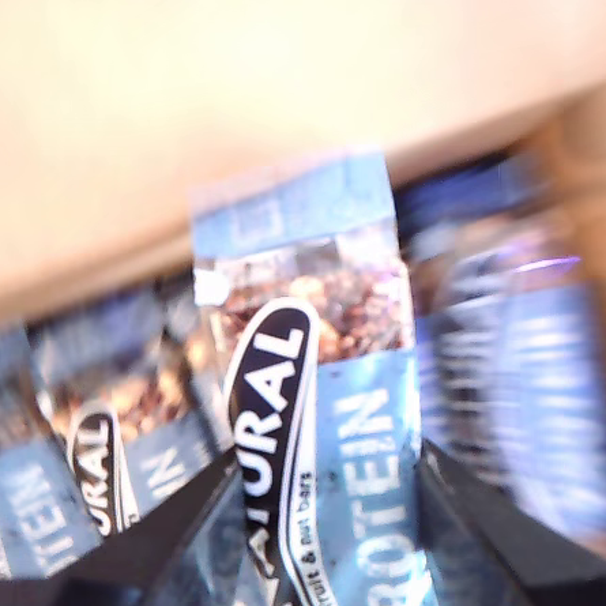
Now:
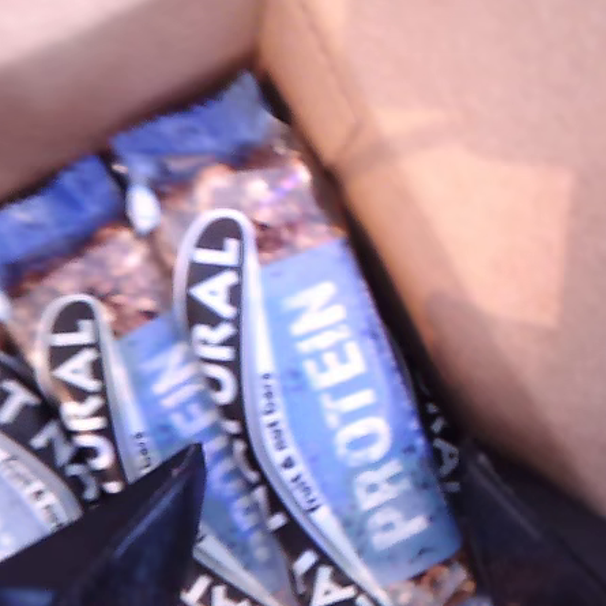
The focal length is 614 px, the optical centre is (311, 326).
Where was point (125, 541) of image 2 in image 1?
on the gripper
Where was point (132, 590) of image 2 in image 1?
on the gripper
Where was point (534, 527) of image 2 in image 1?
on the gripper
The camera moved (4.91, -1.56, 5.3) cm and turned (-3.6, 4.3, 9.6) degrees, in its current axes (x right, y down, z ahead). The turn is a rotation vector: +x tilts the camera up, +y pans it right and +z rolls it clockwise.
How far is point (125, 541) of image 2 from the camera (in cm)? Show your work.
In image 1: it moves with the camera, so can't triangulate
Depth ≈ 9.3 cm
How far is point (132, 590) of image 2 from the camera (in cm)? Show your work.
In image 1: it moves with the camera, so can't triangulate
Depth ≈ 9.6 cm
